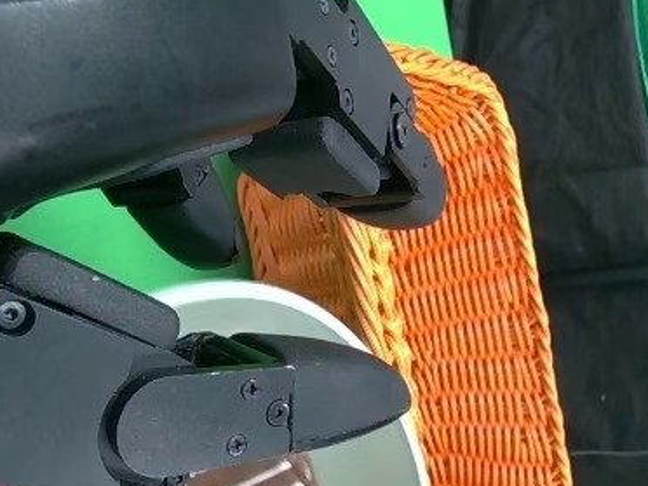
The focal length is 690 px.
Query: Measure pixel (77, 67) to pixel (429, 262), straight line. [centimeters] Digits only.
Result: 38.6
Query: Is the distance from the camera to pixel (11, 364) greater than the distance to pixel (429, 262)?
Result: no
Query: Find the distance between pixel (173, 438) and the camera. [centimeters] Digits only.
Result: 10.4
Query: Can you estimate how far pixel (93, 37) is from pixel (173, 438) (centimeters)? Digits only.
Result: 6.0
